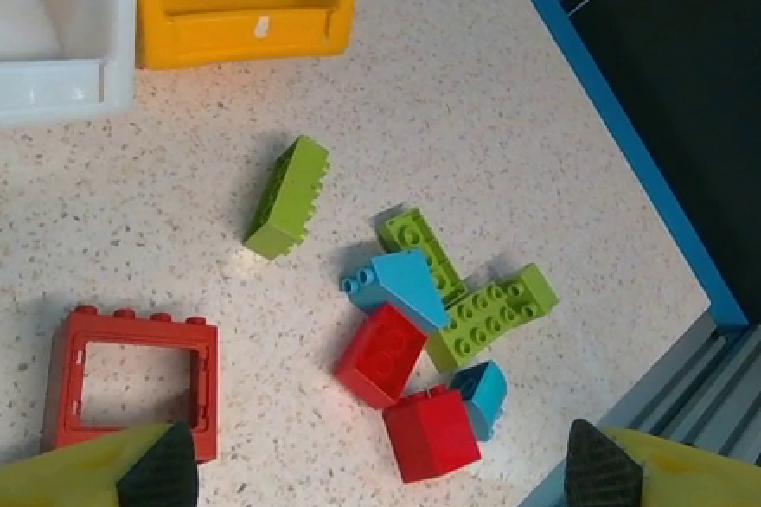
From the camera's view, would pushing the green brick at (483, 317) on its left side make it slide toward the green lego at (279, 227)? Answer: no
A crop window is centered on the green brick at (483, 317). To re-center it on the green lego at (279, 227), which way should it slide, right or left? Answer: left
